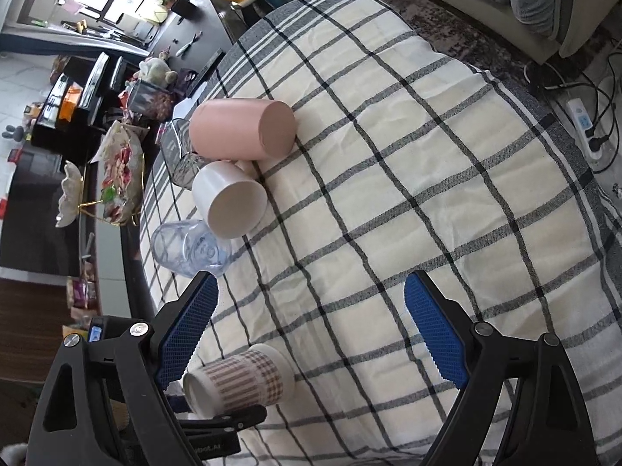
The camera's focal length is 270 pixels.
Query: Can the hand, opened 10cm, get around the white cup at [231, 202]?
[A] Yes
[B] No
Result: A
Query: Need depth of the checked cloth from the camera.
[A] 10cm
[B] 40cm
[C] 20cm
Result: C
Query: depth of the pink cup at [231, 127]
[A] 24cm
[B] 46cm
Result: A
